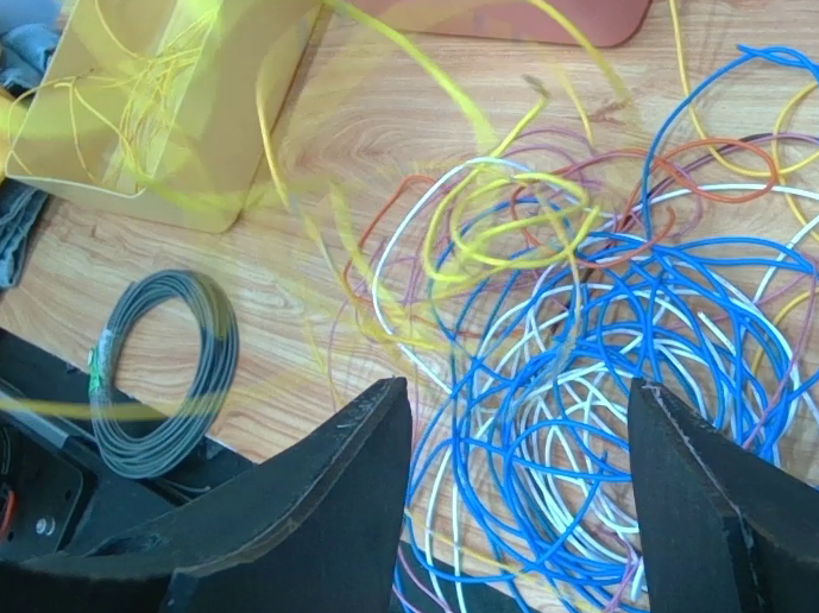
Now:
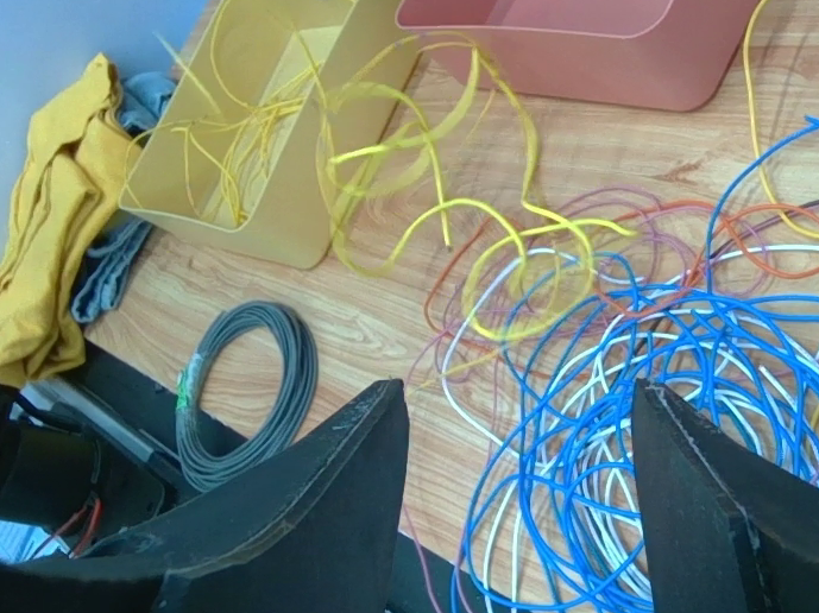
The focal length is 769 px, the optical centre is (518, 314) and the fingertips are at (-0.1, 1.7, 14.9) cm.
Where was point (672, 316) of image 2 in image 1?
[605, 265]
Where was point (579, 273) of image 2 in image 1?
[507, 224]
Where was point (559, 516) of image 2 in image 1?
[498, 480]
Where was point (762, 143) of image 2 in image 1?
[691, 77]
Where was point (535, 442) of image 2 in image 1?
[469, 404]
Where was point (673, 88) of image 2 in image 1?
[596, 22]
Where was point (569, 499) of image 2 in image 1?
[509, 462]
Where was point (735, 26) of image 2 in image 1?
out of view
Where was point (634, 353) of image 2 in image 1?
[567, 306]
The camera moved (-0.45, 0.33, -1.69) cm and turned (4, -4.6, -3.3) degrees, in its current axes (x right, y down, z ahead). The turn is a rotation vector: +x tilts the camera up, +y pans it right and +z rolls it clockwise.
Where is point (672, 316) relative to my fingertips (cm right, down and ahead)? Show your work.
Same point in image 1: (605, 265)
Lens distortion: small
Without the rotation = (605, 265) rotated by (-4, 4.6, 3.3) degrees = (669, 325)
Disparity in y = 325 - 316 = 9 px, too small to triangulate
Depth ~ 31.8 cm
Right of the camera = (x - centre x) * depth / focal length = (672 - 518) * 31.8 / 769 = 6.4 cm
Down from the camera = (y - centre y) * depth / focal length = (316 - 314) * 31.8 / 769 = 0.1 cm
Offset = (right, down, depth) - fingertips = (6.4, 0.1, 31.8) - (-0.1, 1.7, 14.9) = (6.5, -1.6, 16.9) cm
Between the fingers? no
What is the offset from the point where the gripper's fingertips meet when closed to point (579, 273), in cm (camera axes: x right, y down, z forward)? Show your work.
Same point in image 1: (507, 224)
Lens distortion: small
Without the rotation = (507, 224) rotated by (-4, 4.6, 3.3) degrees = (572, 279)
Disparity in x = 572 - 579 = -7 px, too small to triangulate
Depth ~ 36.4 cm
Right of the camera = (x - centre x) * depth / focal length = (579 - 518) * 36.4 / 769 = 2.9 cm
Down from the camera = (y - centre y) * depth / focal length = (273 - 314) * 36.4 / 769 = -1.9 cm
Offset = (right, down, depth) - fingertips = (2.9, -1.9, 36.4) - (-0.1, 1.7, 14.9) = (3.0, -3.6, 21.5) cm
Between the fingers? no
